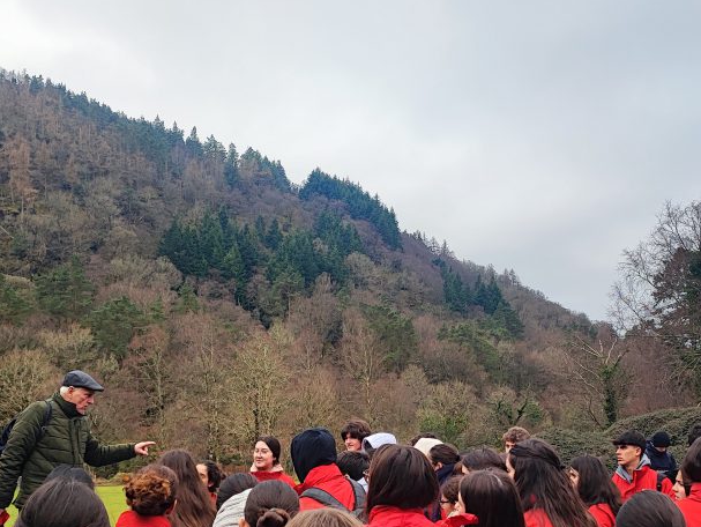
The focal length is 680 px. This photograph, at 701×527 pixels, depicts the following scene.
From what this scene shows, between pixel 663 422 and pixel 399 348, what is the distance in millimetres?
39116

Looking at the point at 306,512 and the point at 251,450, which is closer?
the point at 306,512

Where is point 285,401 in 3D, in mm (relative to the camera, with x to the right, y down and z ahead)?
(-3248, 6984, 34003)

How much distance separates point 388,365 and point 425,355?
4.36m

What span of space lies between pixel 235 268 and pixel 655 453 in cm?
6345

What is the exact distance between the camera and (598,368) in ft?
92.4

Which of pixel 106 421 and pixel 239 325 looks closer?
pixel 106 421

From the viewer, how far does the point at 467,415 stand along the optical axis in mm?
36089

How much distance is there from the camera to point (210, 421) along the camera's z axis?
3513cm

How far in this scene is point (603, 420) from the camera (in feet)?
86.5

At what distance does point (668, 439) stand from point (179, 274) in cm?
6374

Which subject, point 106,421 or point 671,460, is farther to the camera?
point 106,421

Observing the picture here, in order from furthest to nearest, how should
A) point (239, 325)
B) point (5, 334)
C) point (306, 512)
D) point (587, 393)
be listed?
point (239, 325) → point (5, 334) → point (587, 393) → point (306, 512)

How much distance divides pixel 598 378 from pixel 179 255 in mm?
52370

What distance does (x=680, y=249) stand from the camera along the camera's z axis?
86.0ft

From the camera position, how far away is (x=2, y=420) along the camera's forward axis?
3618 centimetres

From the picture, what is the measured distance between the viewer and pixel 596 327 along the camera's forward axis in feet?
254

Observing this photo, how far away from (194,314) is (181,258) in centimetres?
1956

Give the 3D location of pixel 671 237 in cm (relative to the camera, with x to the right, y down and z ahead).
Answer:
(1242, -96, 2659)

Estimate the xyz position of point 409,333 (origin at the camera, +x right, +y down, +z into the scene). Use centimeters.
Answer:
(482, 579, 5564)

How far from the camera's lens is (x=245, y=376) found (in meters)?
34.8

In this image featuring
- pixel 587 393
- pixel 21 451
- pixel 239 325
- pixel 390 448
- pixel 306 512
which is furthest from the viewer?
pixel 239 325

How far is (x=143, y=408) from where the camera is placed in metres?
42.3
